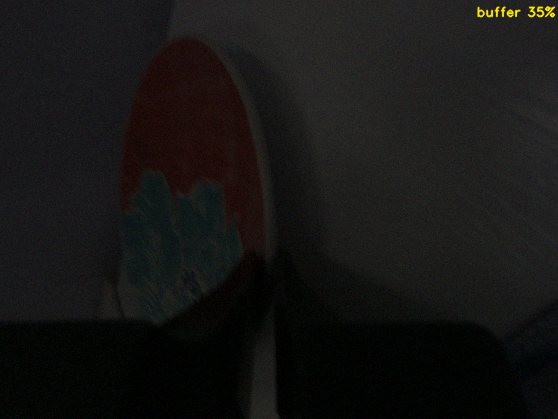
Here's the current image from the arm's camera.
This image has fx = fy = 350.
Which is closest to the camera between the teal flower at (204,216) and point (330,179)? point (330,179)
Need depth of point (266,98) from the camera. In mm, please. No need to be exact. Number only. 174
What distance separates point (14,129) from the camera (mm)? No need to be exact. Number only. 303
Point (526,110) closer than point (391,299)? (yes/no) Yes
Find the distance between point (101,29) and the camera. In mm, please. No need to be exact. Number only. 283
